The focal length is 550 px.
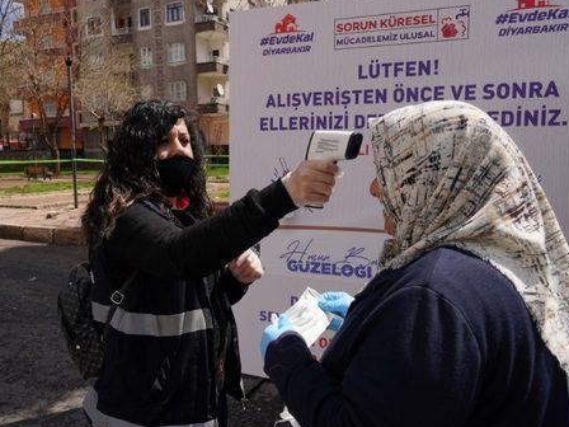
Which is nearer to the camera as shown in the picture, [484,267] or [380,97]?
[484,267]

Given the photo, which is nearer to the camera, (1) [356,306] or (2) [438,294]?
(2) [438,294]

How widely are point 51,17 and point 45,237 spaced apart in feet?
62.2

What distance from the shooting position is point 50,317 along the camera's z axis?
5.37 meters

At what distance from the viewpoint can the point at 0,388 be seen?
152 inches

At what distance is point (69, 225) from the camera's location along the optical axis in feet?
33.0

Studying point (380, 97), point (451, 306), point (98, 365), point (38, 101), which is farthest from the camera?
point (38, 101)

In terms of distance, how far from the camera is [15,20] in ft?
72.5

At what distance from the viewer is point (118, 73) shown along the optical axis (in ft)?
98.0

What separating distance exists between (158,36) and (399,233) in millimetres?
41135

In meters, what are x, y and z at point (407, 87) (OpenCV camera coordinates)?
(0.66, -0.69, 3.06)

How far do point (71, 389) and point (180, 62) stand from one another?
37.4m

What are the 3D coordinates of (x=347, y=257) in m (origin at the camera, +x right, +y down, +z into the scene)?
(0.37, 0.26, 3.31)

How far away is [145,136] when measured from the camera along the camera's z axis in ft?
5.74

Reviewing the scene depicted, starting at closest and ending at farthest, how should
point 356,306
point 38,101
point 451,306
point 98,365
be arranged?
point 451,306
point 356,306
point 98,365
point 38,101

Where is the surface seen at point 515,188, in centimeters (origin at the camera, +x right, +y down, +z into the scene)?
(45, -5, 113)

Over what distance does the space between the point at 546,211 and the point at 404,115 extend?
37 centimetres

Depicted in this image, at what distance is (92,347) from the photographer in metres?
1.72

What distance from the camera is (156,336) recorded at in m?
1.65

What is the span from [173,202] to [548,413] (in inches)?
47.8

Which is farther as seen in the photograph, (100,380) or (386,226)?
(100,380)

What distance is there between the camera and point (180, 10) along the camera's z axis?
3812 centimetres

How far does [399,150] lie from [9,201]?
15.8 metres
